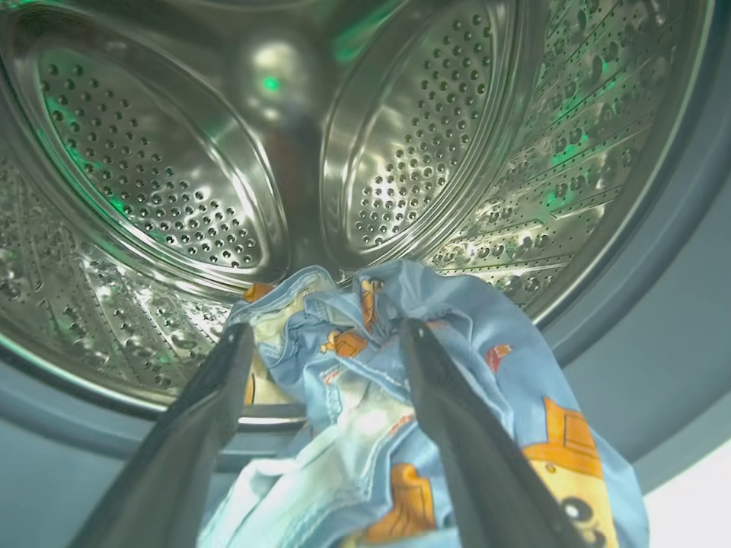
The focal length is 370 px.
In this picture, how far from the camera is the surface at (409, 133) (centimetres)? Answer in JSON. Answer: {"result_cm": 40.1}
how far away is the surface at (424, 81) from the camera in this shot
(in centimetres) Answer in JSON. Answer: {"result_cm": 37.5}
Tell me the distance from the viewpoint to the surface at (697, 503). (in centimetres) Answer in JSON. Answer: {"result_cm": 15.9}
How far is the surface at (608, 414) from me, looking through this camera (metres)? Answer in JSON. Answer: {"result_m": 0.152}
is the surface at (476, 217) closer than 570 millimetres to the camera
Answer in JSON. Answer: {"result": true}
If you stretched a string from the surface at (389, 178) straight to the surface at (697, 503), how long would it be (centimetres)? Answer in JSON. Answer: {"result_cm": 35.5}
